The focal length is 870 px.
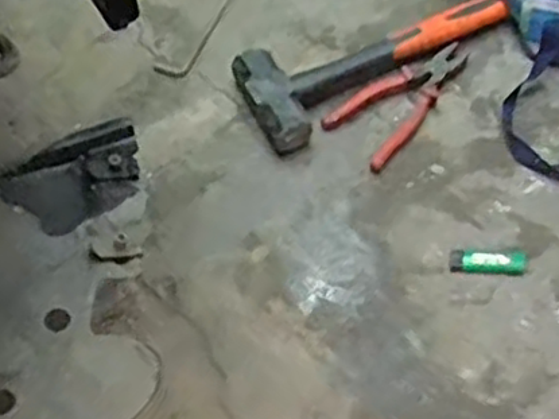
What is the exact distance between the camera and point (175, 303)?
92.9 centimetres

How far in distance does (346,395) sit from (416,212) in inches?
8.79

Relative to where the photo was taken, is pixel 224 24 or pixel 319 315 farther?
pixel 224 24

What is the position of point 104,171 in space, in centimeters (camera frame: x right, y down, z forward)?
(-14.5, -3.1, 74.8)

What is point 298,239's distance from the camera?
3.100 feet

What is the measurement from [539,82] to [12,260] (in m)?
0.645

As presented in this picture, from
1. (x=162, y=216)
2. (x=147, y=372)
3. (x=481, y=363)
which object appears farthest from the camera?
(x=162, y=216)

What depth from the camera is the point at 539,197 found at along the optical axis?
972 mm

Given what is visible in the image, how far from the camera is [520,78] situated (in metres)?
1.026

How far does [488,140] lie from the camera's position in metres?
0.992

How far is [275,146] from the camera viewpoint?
0.997 meters

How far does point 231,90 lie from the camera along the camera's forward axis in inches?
40.79

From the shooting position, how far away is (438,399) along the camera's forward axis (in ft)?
2.795

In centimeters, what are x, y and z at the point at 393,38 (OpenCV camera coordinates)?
(14.0, -20.8, 106.2)

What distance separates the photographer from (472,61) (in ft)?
3.389

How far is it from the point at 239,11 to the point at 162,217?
276 mm

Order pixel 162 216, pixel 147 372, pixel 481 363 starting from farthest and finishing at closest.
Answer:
pixel 162 216 > pixel 481 363 > pixel 147 372

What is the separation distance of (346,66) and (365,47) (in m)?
0.035

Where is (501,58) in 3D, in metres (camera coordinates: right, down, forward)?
(0.268, -0.182, 1.036)

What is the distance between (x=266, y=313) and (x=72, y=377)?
11.98 inches

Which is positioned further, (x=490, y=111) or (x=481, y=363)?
(x=490, y=111)

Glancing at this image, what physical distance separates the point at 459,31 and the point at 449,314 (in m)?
0.380
